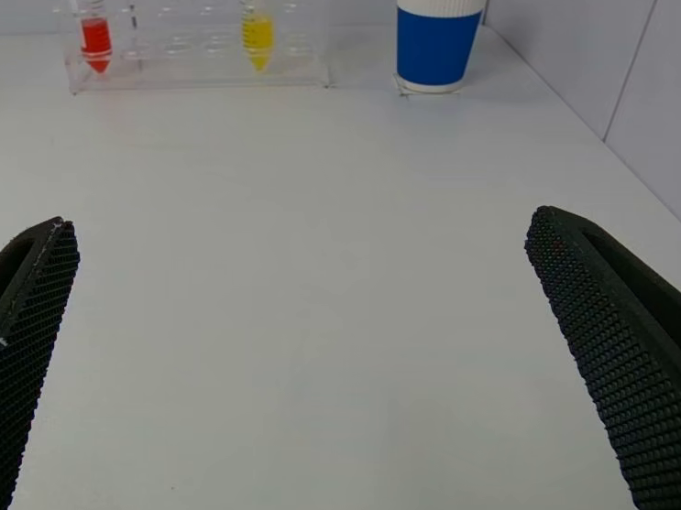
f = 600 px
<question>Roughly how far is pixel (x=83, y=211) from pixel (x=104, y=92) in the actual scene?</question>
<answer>Approx. 20.0 cm.</answer>
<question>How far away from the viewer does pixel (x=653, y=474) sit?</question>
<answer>Approx. 9.1 cm.</answer>
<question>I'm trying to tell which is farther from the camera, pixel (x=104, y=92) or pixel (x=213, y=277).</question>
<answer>Pixel (x=104, y=92).</answer>
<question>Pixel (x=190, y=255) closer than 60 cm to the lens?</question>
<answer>Yes.</answer>
